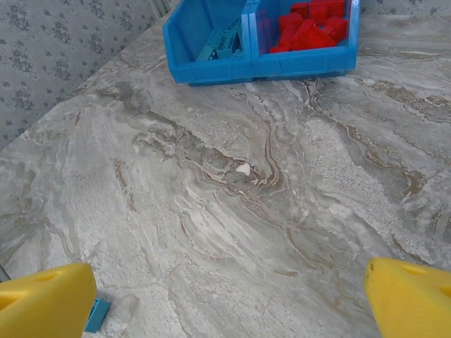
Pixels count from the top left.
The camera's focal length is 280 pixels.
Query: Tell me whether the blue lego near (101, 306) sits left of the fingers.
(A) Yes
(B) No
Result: (A)
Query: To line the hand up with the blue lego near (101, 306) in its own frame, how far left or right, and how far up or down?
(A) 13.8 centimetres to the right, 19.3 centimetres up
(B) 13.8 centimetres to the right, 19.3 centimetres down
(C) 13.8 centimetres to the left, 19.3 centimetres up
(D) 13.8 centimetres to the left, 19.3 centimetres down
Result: (D)
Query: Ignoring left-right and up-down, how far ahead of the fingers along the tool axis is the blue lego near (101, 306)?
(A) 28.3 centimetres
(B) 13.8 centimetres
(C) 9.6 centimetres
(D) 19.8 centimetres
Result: (B)
